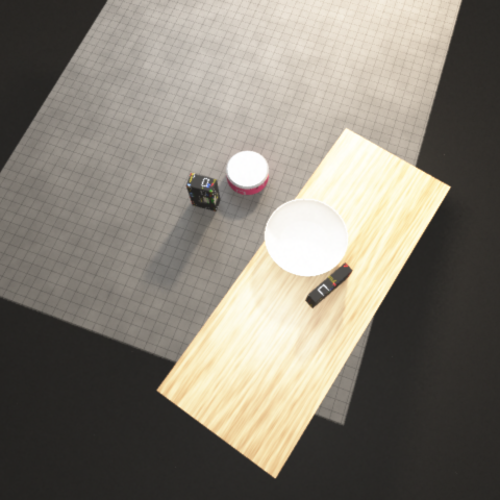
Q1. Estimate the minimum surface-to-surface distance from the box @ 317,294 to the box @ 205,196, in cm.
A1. 24.9cm

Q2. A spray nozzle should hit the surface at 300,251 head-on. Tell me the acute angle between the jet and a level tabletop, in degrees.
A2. 90 deg

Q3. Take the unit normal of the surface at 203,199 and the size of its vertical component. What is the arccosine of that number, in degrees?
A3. 90 deg

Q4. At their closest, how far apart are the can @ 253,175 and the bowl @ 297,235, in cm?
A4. 6.5cm

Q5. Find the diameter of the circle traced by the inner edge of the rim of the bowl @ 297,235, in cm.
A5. 15.1cm

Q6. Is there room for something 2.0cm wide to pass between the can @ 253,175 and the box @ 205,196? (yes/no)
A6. yes

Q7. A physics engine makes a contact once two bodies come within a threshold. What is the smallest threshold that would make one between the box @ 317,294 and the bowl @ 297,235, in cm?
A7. 0.7cm

